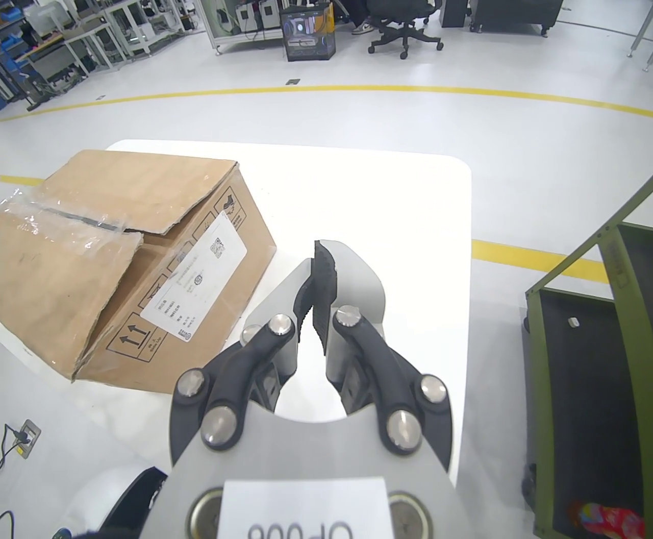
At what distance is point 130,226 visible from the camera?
229 mm

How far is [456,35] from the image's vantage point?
2.41 metres

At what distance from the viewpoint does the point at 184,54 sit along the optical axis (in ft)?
10.49

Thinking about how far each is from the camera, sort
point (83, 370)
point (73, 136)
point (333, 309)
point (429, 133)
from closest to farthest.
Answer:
point (333, 309)
point (83, 370)
point (429, 133)
point (73, 136)

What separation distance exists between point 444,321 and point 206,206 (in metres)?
0.30

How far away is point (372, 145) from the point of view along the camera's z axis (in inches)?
60.81

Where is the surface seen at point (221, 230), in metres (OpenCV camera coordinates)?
(-0.110, -0.030, 0.273)

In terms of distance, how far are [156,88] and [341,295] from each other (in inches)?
145.00

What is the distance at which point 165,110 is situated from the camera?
2.27 metres

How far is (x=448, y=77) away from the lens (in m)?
1.91

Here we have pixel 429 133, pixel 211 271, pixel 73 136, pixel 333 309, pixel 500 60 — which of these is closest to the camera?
pixel 333 309

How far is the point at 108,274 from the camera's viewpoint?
19.8 centimetres

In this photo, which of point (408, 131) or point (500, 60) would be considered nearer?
point (408, 131)

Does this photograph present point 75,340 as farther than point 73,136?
No

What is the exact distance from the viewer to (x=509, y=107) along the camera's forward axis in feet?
5.21

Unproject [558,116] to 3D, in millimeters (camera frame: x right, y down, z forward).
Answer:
(1593, -942, 1483)

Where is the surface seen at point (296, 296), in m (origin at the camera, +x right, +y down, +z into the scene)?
(-0.010, 0.016, 0.103)

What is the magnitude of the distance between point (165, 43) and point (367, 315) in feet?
18.51

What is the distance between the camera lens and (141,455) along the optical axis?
0.27 m

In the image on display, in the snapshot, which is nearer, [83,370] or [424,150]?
[83,370]

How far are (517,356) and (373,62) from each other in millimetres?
2627

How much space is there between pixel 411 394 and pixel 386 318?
0.838 ft

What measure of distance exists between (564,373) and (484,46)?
300.5 cm
